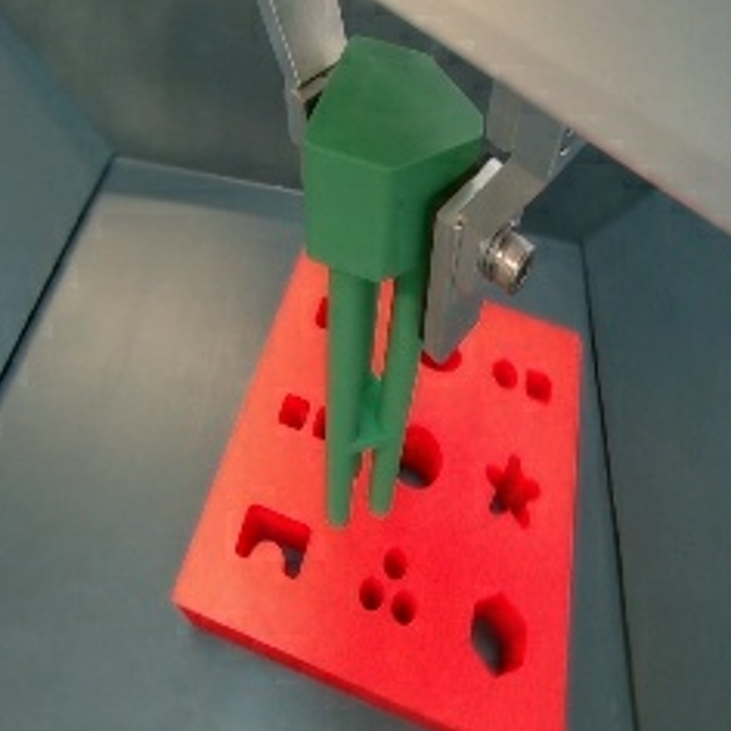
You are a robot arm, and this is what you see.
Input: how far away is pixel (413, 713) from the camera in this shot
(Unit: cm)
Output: Roughly 27.6 centimeters from the viewpoint.
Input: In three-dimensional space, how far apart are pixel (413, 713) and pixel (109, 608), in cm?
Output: It comes to 20.7 centimeters.
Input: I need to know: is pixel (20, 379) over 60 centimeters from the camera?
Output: no
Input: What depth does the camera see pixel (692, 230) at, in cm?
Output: I'd say 40.6 centimeters.
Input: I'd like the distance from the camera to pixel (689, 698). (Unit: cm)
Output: That's 29.5 centimeters.
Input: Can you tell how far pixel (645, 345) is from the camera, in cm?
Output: Roughly 40.0 centimeters from the viewpoint.
